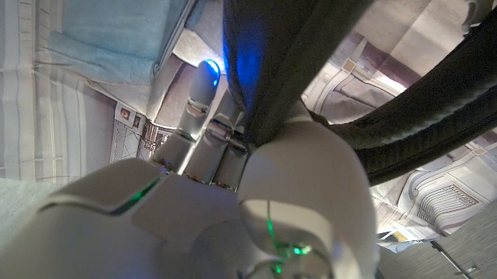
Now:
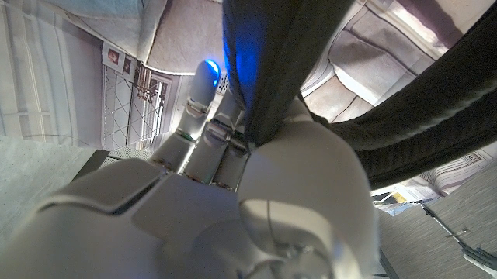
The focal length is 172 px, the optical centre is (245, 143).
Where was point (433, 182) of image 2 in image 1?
[433, 222]
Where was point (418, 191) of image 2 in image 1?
[418, 230]
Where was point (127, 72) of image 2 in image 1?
[136, 126]
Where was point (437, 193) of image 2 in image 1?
[439, 233]
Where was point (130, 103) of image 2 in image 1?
[136, 152]
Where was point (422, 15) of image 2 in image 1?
[404, 81]
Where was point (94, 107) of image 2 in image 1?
[103, 154]
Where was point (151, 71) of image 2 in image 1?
[157, 127]
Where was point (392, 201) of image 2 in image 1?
[393, 240]
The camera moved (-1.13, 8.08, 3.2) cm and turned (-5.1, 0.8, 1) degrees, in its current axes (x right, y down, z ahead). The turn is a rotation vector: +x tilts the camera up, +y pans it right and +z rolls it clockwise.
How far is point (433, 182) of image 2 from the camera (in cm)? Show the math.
Same point in image 1: (433, 222)
Lens distortion: small, but non-square pixels can throw off triangulation
Depth by eye: about 77.9 cm
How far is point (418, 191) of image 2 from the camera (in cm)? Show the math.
Same point in image 1: (418, 230)
Lens distortion: small, but non-square pixels can throw off triangulation
Depth by eye: about 78.2 cm
